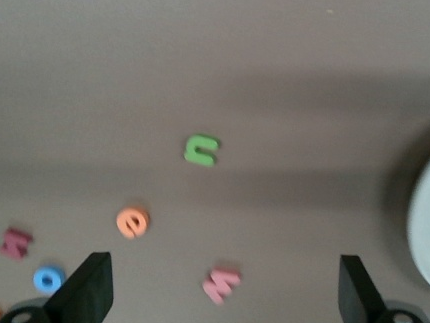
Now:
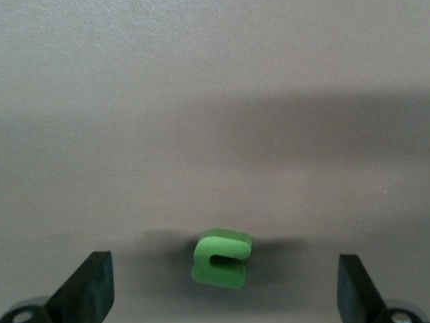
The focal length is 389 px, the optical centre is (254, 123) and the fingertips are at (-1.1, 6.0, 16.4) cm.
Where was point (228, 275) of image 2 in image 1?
[204, 158]
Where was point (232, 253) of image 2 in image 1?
[208, 147]
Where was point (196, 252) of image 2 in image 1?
[187, 144]
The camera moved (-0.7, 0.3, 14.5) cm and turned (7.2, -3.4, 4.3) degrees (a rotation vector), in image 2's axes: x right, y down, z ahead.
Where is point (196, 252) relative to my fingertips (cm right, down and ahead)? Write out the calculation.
In image 1: (187, 144)
Lens distortion: small
Without the rotation = (187, 144) rotated by (-7.2, 3.4, -4.3) degrees = (213, 197)
Disparity in y = 197 - 252 = -55 px
Pixels from centre = 197 - 123 = 74 px
Depth = (focal length * move down - pixels from centre * move ahead) / disparity = (389 * 0.3 - 74 * 14.5) / (-55) = (116.7 - 1073) / (-55) = -956.3 / (-55) = 17.4 cm
Right of the camera = (x - centre x) * depth / focal length = (196 - 254) * 17.4 / 389 = -2.6 cm
Down from the camera = (y - centre y) * depth / focal length = (252 - 123) * 17.4 / 389 = 5.8 cm
From the fingertips = (right, down, depth) - fingertips = (-2.6, 5.8, 17.4) - (-1.1, 6.0, 16.4) = (-1.5, -0.2, 1.0) cm
Would closing now pinch that exact spot? maybe
